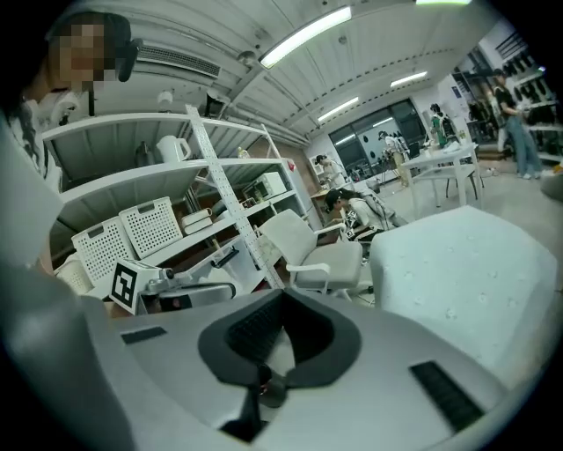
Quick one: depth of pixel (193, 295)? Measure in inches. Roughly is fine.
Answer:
About 6 inches.
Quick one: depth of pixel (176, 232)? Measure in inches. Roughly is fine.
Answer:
About 21 inches.
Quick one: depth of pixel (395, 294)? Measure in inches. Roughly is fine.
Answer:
About 10 inches.
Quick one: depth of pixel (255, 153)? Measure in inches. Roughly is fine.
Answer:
About 95 inches.
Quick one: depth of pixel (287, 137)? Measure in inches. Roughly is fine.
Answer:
About 130 inches.
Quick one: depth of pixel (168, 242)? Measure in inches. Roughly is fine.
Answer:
About 19 inches.
